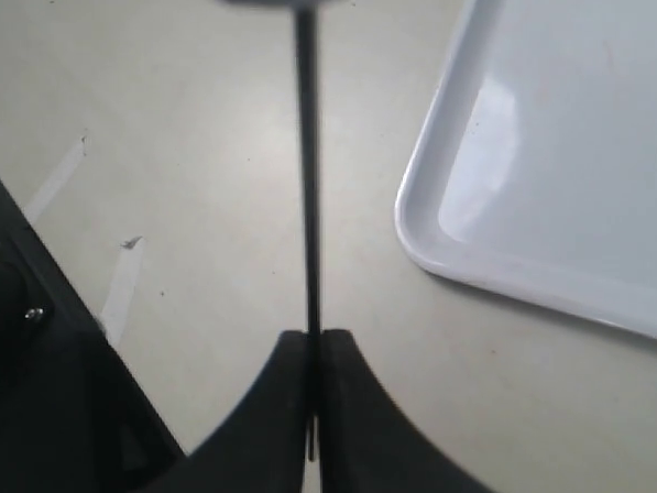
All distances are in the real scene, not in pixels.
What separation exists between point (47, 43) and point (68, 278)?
0.211 meters

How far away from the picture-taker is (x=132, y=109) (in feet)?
1.171

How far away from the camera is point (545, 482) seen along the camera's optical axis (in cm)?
20.1

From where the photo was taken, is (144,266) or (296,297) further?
(144,266)

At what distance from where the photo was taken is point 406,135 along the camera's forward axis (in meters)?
0.262

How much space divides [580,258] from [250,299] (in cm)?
15.2

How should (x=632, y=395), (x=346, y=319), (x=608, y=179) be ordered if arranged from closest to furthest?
1. (x=632, y=395)
2. (x=608, y=179)
3. (x=346, y=319)

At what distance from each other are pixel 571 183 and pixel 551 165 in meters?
0.011

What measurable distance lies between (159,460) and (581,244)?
0.721 feet

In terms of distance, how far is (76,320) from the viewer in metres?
0.312

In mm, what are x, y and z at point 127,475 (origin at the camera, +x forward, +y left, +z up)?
(282, 103, -117)

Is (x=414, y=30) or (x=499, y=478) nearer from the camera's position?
(x=499, y=478)

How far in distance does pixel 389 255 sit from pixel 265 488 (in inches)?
7.49

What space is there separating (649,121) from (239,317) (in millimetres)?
201

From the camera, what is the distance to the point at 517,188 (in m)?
0.232

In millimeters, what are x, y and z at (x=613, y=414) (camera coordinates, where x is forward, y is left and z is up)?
(198, -100, -59)

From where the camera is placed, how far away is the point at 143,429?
11.18 inches

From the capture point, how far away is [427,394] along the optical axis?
226mm

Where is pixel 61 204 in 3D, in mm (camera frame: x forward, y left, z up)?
(361, 179, 28)

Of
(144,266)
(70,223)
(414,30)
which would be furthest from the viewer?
(70,223)

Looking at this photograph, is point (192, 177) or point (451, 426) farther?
point (192, 177)

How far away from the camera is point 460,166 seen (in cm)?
24.6

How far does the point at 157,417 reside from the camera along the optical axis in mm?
283
